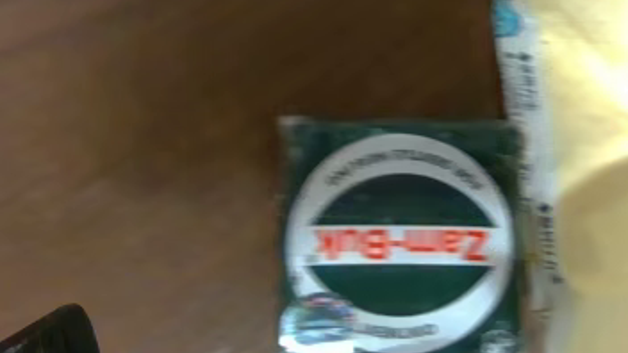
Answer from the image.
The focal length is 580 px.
range to point (407, 157)	148 mm
viewer distance to point (307, 25)	174 mm
line length point (396, 182) to point (166, 286)	75 mm
point (172, 327)/point (396, 182) closer to camera	Point (396, 182)
